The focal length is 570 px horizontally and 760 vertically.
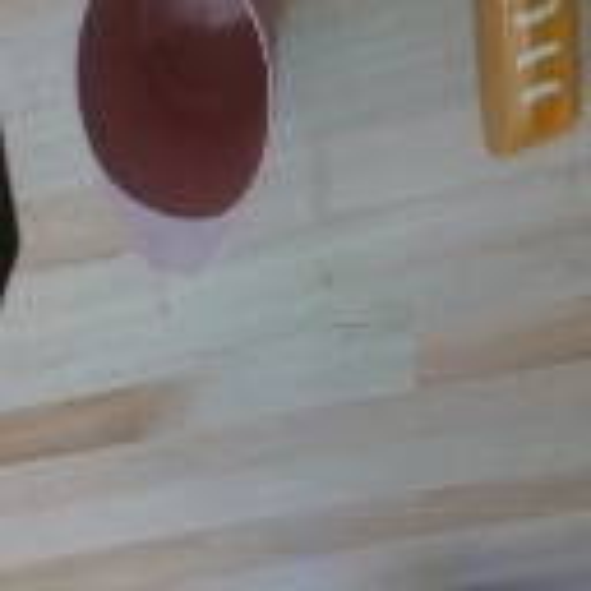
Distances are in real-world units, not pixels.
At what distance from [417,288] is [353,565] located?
6.98 inches

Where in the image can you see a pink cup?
(173, 103)

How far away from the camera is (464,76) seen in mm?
333

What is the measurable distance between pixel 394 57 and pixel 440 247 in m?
0.093

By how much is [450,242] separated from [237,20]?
0.539 ft

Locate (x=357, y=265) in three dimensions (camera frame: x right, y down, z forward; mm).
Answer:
(40, -14, 367)

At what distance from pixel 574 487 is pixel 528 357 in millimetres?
94

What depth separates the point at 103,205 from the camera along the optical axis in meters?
0.355

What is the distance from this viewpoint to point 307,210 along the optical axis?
1.167 feet

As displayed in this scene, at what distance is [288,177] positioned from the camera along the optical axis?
35.0 centimetres

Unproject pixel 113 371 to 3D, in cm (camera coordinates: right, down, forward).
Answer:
(-12.4, 3.9, 38.7)

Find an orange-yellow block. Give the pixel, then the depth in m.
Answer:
(528, 71), 0.308 m

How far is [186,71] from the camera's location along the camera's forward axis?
0.337 metres

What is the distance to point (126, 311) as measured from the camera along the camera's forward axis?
37.4 centimetres

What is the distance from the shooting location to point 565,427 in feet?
1.326

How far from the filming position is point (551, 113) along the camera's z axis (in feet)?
1.031
